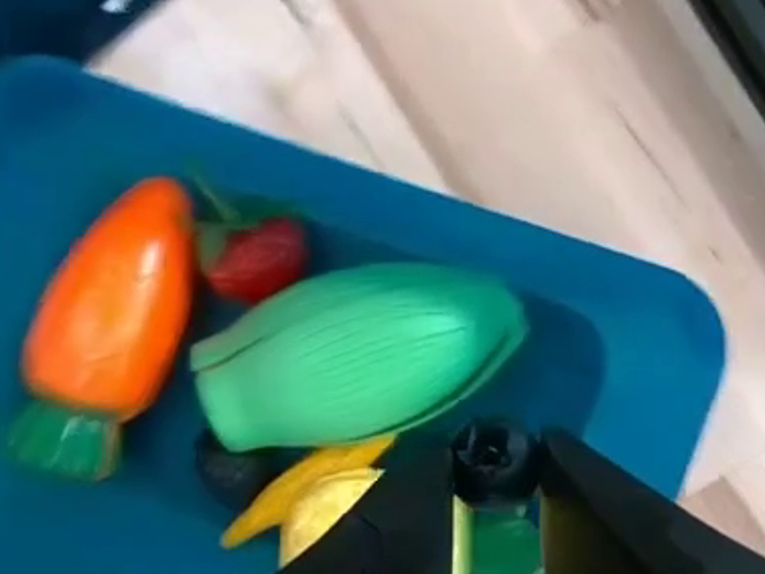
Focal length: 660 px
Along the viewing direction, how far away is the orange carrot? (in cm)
18.3 centimeters
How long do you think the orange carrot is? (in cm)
9.0 centimeters
